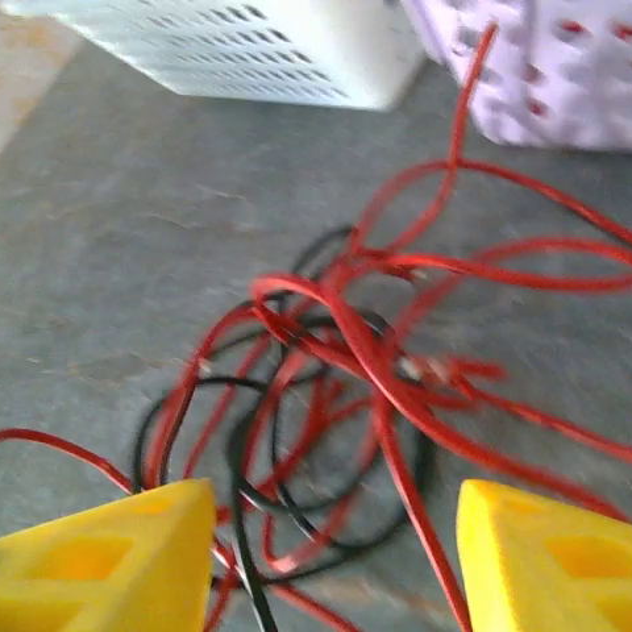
Operator: Does the hand have to go higher or lower in its camera image to point at the white basket at (x=346, y=53)?
Robot: up
